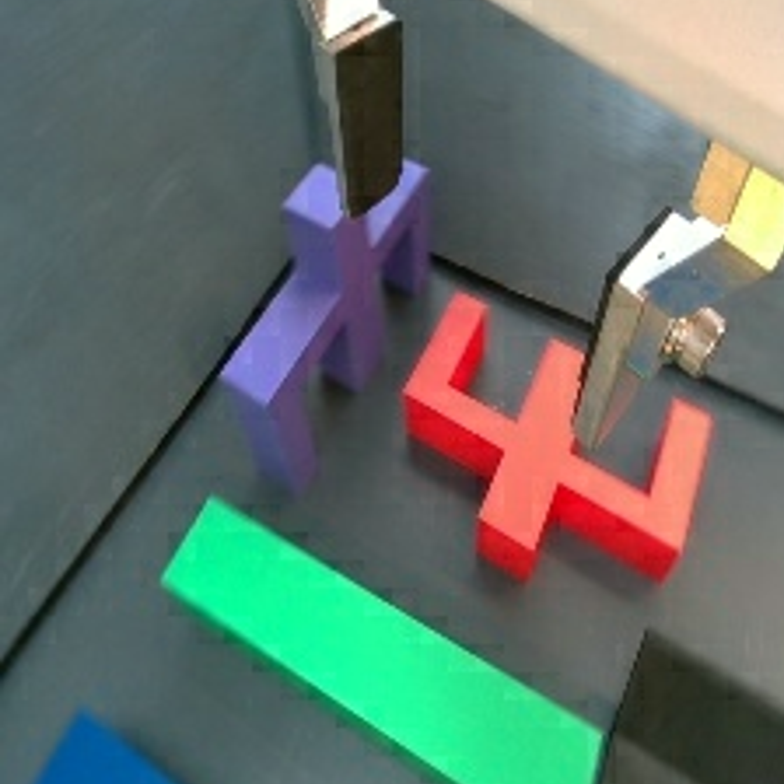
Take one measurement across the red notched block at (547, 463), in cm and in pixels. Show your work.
True size ≈ 15.5 cm
Edges: (402, 393), (686, 530)
Size in the image = √((686 - 402)² + (530 - 393)²) = 315 px
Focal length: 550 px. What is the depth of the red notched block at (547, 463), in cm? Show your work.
Distance = focal length · true size / size in the image = 550 · 15.5 / 315 = 27.1 cm
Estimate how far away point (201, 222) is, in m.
0.35
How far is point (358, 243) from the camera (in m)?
0.29
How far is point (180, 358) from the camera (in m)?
0.33
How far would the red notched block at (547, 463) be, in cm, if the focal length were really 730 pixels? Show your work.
Distance = focal length · true size / size in the image = 730 · 15.5 / 315 = 35.9 cm
